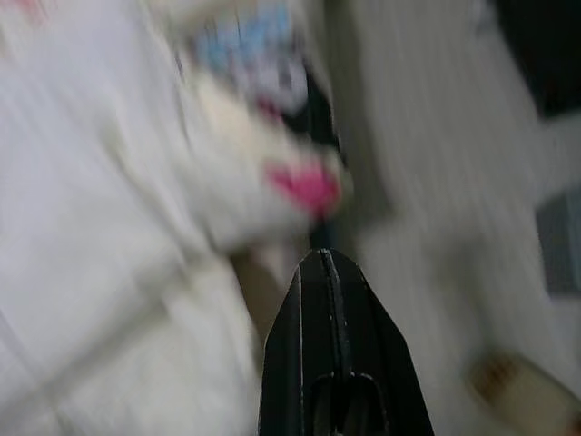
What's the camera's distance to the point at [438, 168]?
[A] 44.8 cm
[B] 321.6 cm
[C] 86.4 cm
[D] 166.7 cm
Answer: C
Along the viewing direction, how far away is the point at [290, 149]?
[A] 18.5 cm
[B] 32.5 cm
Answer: B
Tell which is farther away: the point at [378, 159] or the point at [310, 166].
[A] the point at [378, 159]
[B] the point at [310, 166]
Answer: A
